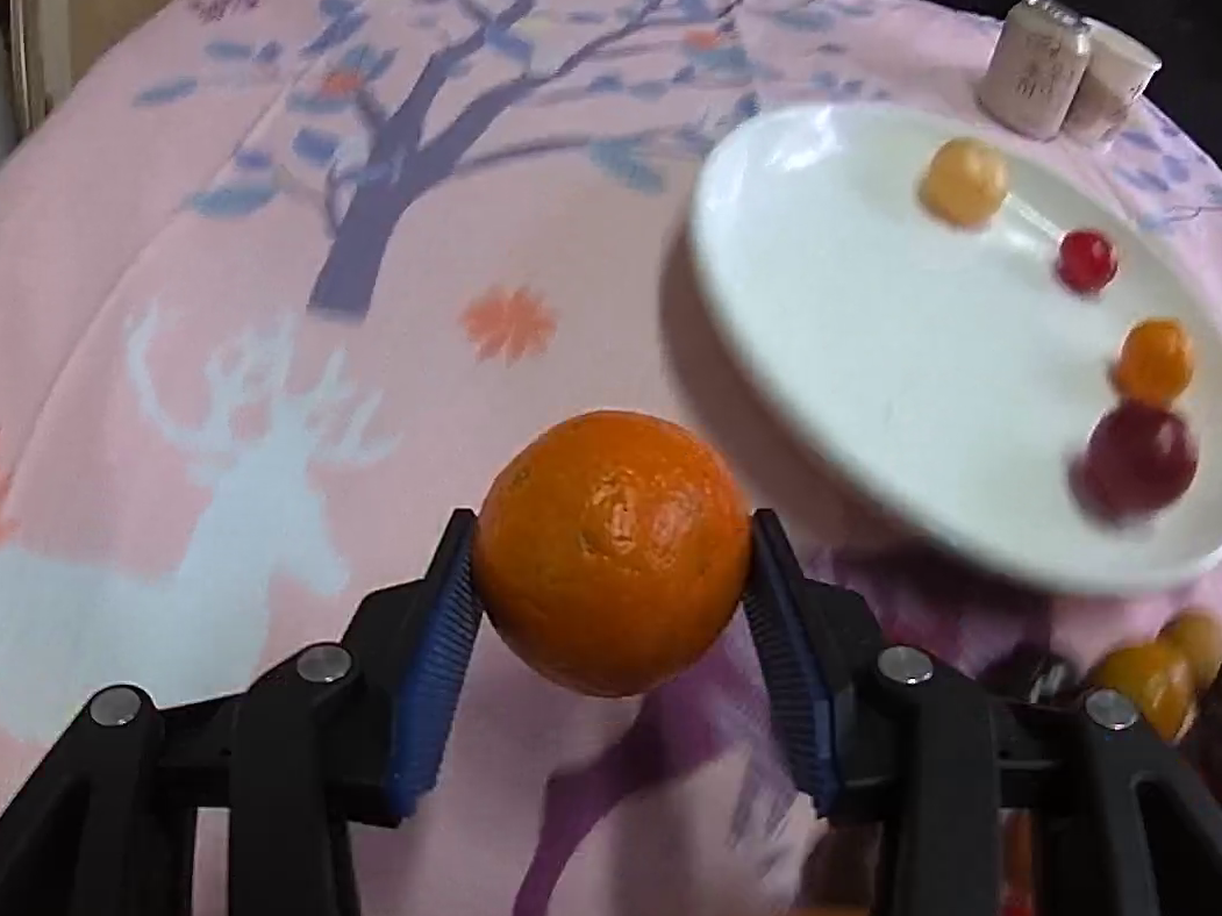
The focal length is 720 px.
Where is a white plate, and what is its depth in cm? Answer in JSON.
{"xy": [928, 356], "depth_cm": 24.6}
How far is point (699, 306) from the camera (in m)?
0.26
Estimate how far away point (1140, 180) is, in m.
0.40
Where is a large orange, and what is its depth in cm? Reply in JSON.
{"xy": [612, 544], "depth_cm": 9.6}
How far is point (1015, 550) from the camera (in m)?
0.16
